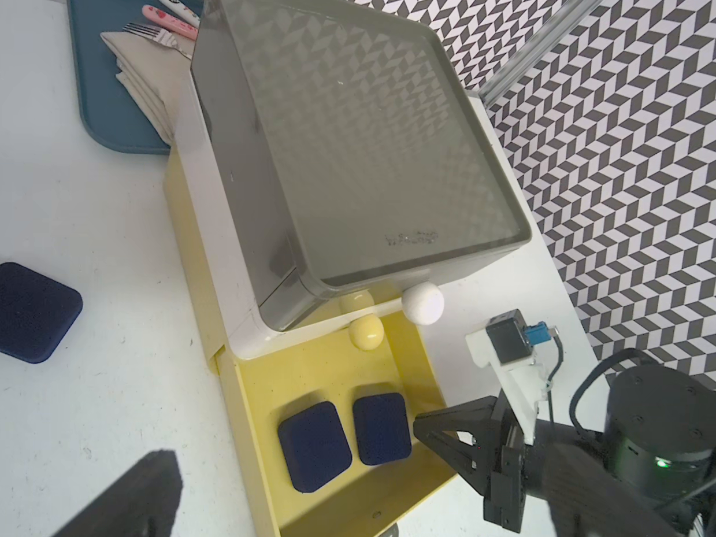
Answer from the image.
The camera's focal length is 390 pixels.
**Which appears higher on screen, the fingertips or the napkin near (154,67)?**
the napkin near (154,67)

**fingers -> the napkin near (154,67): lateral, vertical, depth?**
7.8 in left, 2.1 in up, 14.8 in forward

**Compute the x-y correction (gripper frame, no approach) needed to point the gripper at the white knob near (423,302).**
2.2 in right, 2.7 in down

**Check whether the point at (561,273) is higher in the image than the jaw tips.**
yes

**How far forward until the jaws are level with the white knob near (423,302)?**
6.2 in

